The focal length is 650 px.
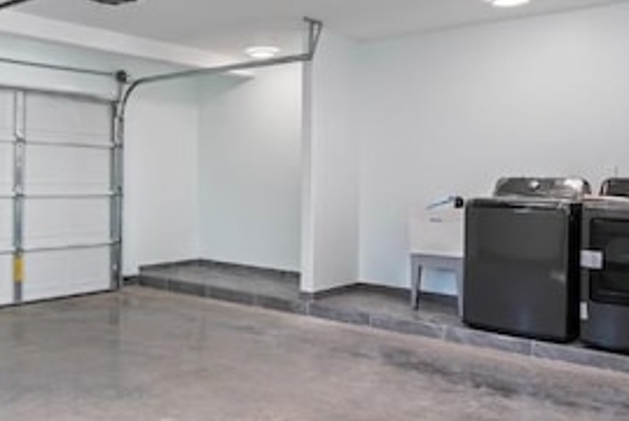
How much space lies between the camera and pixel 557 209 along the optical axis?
5.28m

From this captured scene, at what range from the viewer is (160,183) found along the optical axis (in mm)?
7895

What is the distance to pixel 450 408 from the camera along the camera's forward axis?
13.2ft

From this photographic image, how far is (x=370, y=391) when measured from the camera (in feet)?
13.8

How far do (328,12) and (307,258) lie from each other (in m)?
2.30

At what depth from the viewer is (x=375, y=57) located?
6.99 metres

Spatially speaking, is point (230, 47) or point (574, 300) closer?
point (574, 300)

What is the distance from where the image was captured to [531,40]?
621cm

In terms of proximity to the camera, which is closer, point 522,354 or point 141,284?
point 522,354

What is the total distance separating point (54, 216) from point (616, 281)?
16.1ft

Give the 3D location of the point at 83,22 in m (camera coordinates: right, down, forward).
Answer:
(-2.18, -1.78, 5.73)

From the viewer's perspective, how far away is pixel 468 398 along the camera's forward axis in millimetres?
4220

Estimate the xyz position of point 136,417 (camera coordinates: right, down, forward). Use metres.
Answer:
(-0.97, 1.10, 3.45)

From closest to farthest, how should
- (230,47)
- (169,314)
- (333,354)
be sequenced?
(333,354) < (169,314) < (230,47)

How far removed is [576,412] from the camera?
4.12 m

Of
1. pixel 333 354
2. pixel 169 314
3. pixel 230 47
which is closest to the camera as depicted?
pixel 333 354

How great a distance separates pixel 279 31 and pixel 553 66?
239 cm

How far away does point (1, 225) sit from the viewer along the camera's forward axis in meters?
5.91

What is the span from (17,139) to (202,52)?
242 centimetres

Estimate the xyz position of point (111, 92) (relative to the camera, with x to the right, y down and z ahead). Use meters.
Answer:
(-2.31, -1.34, 7.01)

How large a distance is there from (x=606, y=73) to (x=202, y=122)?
4.54m

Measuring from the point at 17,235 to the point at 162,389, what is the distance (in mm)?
3055
